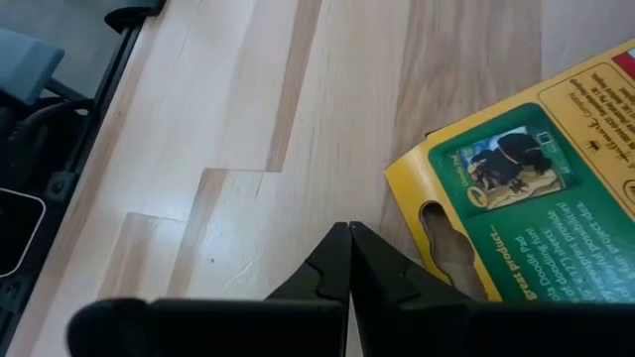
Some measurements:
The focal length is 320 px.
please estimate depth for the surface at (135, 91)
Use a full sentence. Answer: In camera coordinates, the surface at (135, 91) has a depth of 19.8 centimeters.
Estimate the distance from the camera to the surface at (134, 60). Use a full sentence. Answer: The estimated depth of the surface at (134, 60) from the camera is 21.1 centimeters.
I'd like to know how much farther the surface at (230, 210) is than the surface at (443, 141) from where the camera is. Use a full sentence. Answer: The distance from the camera to the surface at (230, 210) exceeds that to the surface at (443, 141) by 3.7 centimeters.
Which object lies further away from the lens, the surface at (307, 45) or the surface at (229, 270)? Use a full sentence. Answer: Ranking the surface at (307, 45) and the surface at (229, 270) by depth, the farther comes out as the surface at (307, 45).
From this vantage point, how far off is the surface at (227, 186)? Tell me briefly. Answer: The camera depth at the surface at (227, 186) is 14.2 centimeters.
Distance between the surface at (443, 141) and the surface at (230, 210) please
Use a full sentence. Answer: The surface at (443, 141) and the surface at (230, 210) sit about 8.8 centimeters from each other.
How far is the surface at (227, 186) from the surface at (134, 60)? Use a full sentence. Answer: The estimated distance from the surface at (134, 60) to the surface at (227, 186) is 13.5 centimeters.
